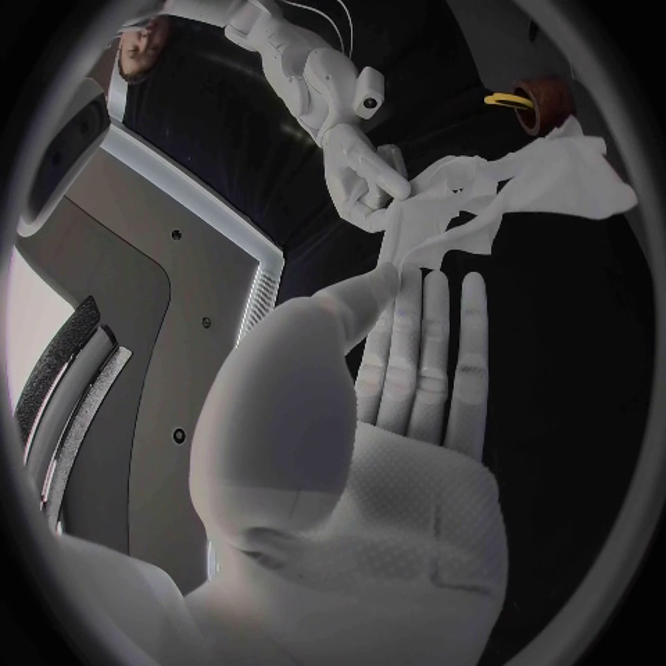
Q1. At what distance from the camera does the point at (269, 219) appear? I need it in meters. Roughly is fine. Just the number.
A1. 1.5

Q2. How far from the camera would you say the point at (244, 310) is? I need it in meters. Roughly is fine. Just the number.
A2. 1.4

Q3. Give the depth of the point at (355, 240) relative to the camera. I need it in meters. Roughly is fine. Just the number.
A3. 1.1

Q4. Tell me: the point at (243, 328) or the point at (422, 136), which is nearer the camera?
A4. point at (422, 136)

Q5. What distance is the point at (218, 286) from the camera at? I need it in meters. Roughly is fine. Just the number.
A5. 1.2

Q6. is the camera less than 0.5 meters away from the point at (308, 183)
True or false?
A6. false

